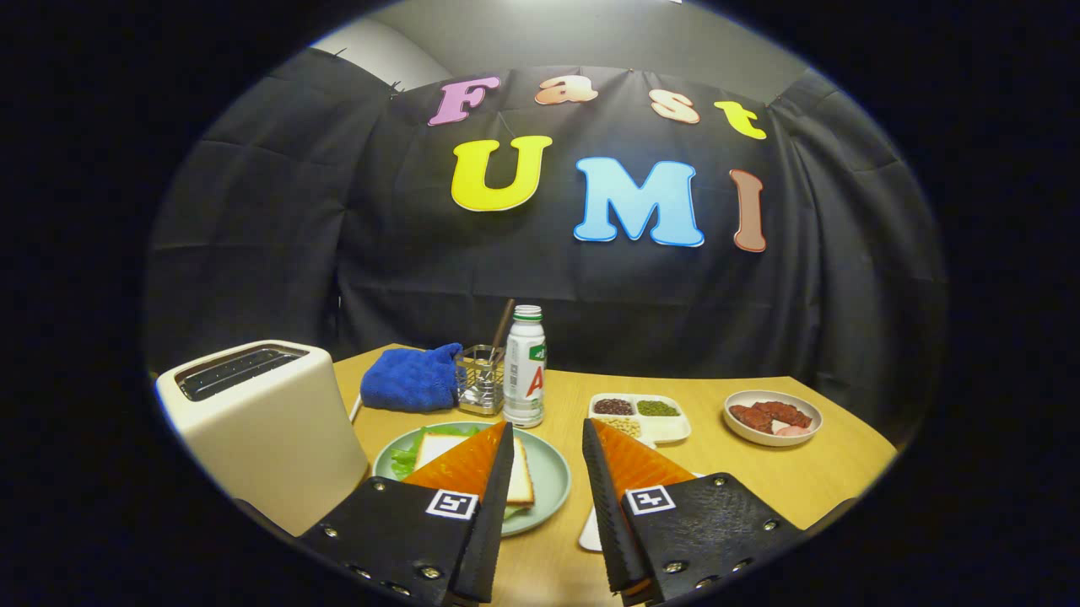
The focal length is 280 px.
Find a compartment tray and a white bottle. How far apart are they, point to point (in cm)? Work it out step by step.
Compartment tray: at (671, 430), depth ≈ 35.5 cm
White bottle: at (526, 367), depth ≈ 37.0 cm
Offset in the image plane ≈ 24.7 cm
Depth offset = 37.0 − 35.5 = 1.5 cm
Straight-line distance = √(offset in the image plane² + depth offset²) = √(24.7² + 1.5²) = 24.7 cm
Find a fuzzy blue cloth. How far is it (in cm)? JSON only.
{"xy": [412, 378], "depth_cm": 40.2}
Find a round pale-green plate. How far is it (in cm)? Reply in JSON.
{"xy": [553, 480], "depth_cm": 24.5}
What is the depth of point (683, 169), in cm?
65.7
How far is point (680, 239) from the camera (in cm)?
68.4
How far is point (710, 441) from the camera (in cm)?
32.4
